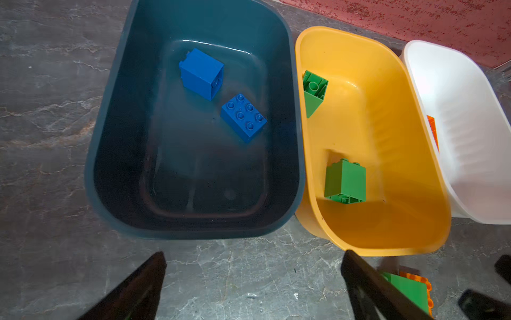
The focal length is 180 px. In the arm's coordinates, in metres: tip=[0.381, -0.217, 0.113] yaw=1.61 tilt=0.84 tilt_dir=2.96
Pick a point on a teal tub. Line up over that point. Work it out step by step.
Teal tub: at (124, 111)
Where the gripper would land: (228, 246)
Offset right in the image ≈ -0.101 m
Offset up in the image ≈ 0.107 m
Image right, in the arm's axes = (cos(yaw), sin(yaw)) = (cos(1.61), sin(1.61)) = (-0.039, 0.999)
Image up, in the arm's axes = (-sin(yaw), cos(yaw)) = (-0.999, -0.039)
Move = offset right * image right + offset up * image up = -0.101 * (-0.039, 0.999) + 0.107 * (-0.999, -0.039) = (-0.103, -0.105) m
New position = tip + move = (0.381, -0.217) + (-0.103, -0.105) = (0.278, -0.322) m
Length of the move = sqrt((-0.103)^2 + (-0.105)^2) = 0.147 m
Lined up already (within 0.02 m)? 0.147 >= 0.02, so no
